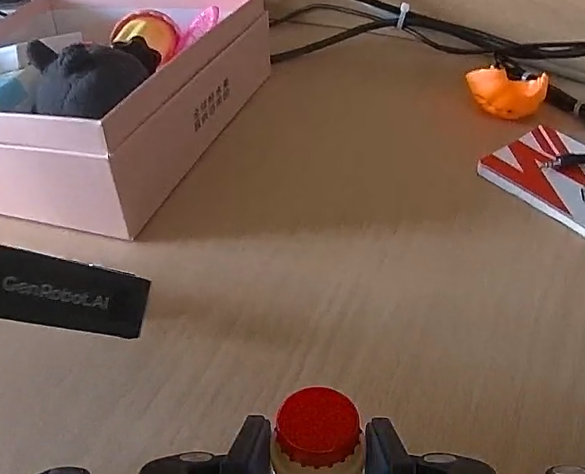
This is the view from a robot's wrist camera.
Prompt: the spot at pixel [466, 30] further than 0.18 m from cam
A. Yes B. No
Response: A.

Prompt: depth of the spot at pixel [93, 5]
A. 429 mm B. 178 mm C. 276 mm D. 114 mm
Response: A.

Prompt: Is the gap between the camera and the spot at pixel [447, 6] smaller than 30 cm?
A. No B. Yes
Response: A.

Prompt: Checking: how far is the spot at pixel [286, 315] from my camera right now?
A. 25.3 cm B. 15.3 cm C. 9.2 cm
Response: A.

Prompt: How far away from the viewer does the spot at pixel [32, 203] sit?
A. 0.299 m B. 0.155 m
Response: A.

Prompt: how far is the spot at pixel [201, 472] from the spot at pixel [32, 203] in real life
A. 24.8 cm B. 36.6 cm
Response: A.

